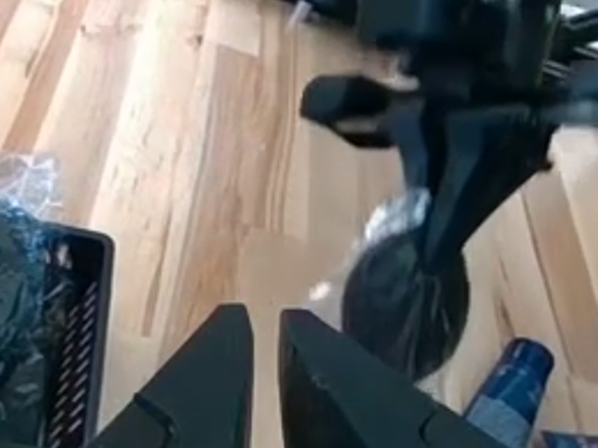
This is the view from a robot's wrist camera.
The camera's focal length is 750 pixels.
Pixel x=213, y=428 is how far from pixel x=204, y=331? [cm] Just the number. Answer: 2.6
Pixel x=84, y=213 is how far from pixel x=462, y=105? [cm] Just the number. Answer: 21.4
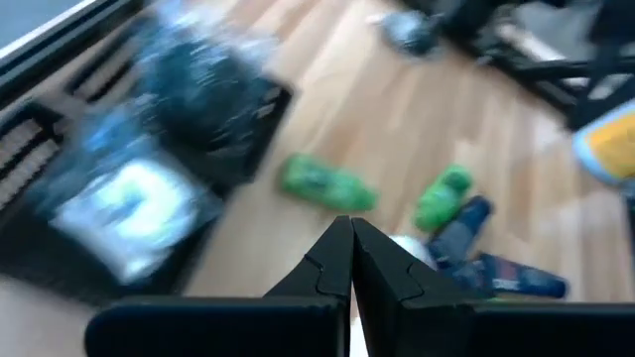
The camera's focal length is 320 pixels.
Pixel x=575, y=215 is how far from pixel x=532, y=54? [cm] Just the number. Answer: 30.3
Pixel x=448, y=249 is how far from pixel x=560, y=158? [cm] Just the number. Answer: 32.6
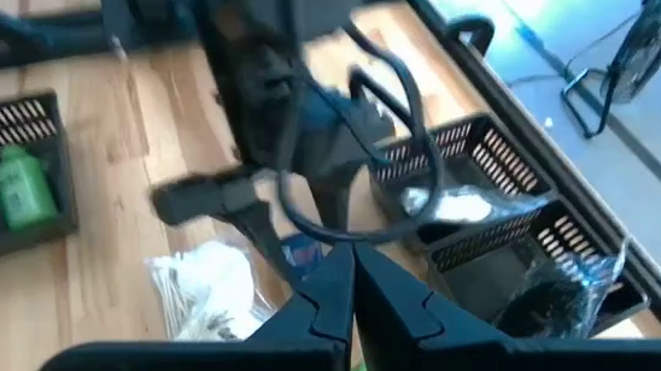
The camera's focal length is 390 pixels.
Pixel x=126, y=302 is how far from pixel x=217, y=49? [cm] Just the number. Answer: 23.4
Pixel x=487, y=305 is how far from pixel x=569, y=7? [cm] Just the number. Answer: 241.8
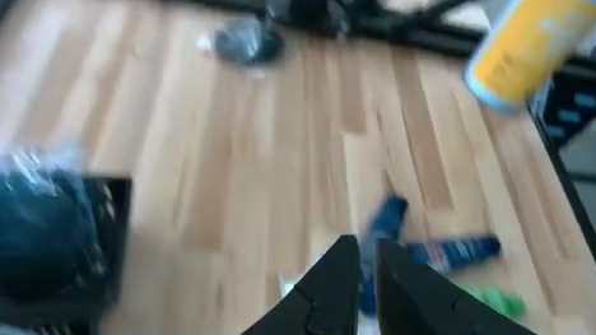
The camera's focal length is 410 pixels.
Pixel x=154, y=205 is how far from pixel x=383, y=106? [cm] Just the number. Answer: 32.6
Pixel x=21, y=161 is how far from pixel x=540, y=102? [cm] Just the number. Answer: 68.1
